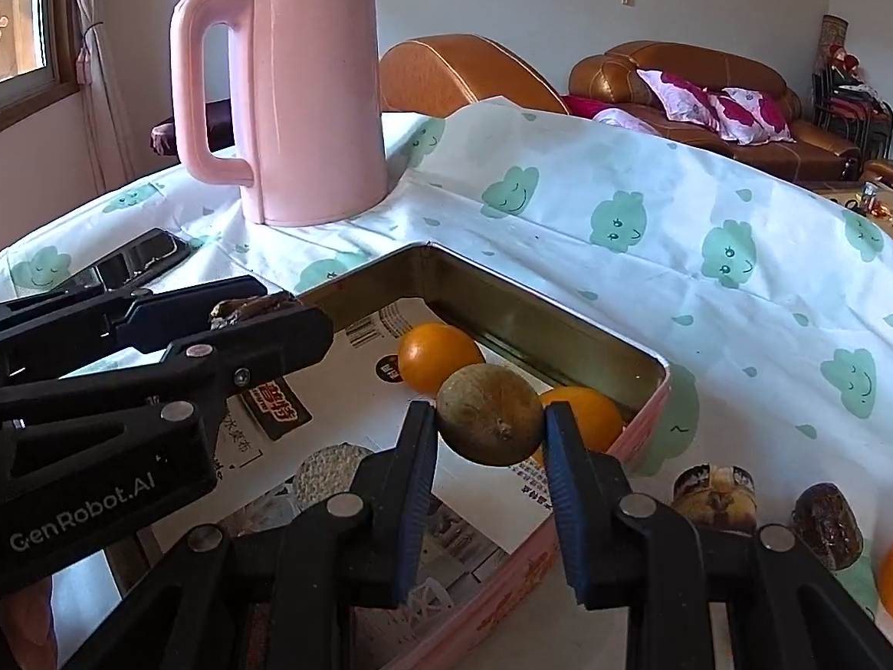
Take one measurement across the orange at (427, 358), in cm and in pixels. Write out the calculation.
True size ≈ 3.4 cm
Opposite edges: (402, 377), (464, 333)
Apparent size = √((464 - 402)² + (377 - 333)²) = 76 px
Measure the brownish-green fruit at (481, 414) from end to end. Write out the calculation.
True size ≈ 2.6 cm
Opposite edges: (438, 414), (543, 414)
Apparent size = 543 - 438 = 105 px
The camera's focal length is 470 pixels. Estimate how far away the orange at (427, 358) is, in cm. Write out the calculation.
Depth = focal length × true size / apparent size = 470 × 3.4 / 76 = 21.0 cm
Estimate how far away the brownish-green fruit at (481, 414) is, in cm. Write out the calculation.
Depth = focal length × true size / apparent size = 470 × 2.6 / 105 = 11.6 cm
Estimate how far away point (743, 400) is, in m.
0.217
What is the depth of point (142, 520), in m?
0.060
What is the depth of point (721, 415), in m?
0.209
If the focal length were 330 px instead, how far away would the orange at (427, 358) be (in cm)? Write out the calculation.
Depth = focal length × true size / apparent size = 330 × 3.4 / 76 = 14.8 cm
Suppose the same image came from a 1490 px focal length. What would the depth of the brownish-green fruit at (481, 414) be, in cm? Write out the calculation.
Depth = focal length × true size / apparent size = 1490 × 2.6 / 105 = 36.9 cm
